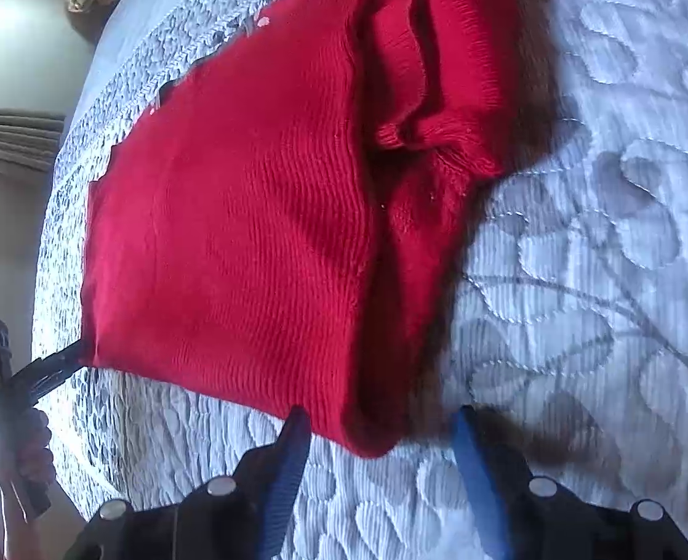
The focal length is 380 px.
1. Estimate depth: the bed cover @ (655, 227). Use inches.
3.2 in
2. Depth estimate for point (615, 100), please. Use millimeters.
90 mm
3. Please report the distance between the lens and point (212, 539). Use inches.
2.3 in
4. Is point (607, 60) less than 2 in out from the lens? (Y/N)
N
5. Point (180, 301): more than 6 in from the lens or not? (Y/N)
Y
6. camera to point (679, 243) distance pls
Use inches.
2.9 in
